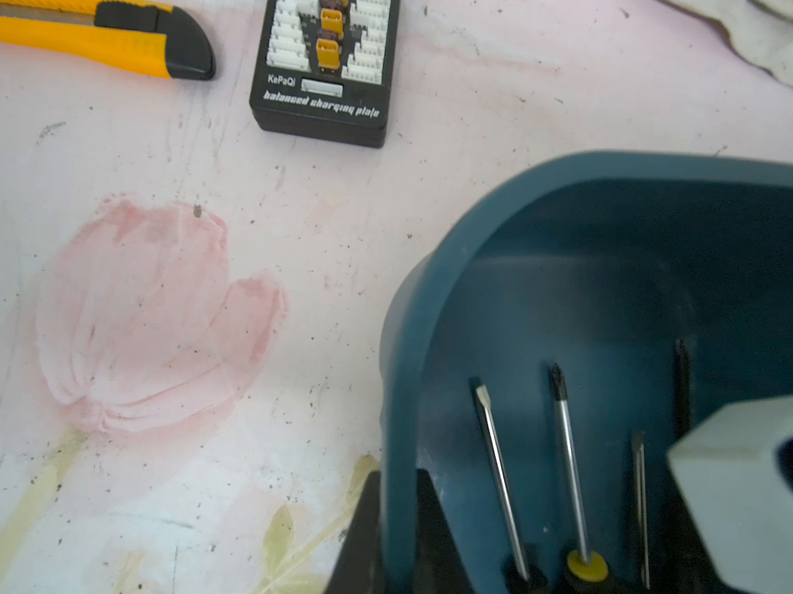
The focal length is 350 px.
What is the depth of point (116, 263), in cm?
16.9
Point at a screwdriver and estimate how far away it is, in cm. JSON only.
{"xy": [588, 567], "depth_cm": 14.7}
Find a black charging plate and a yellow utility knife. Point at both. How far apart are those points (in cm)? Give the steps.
Black charging plate: pixel (323, 97), depth ≈ 17.1 cm
Yellow utility knife: pixel (66, 33), depth ≈ 17.0 cm
Difference across the image ≈ 12.9 cm
Depth difference = 17.1 - 17.0 = 0.1 cm
Distance = √(difference across the image² + depth difference²) = √(12.9² + 0.1²) = 12.9 cm
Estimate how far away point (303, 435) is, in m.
0.164
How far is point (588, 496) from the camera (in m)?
0.156
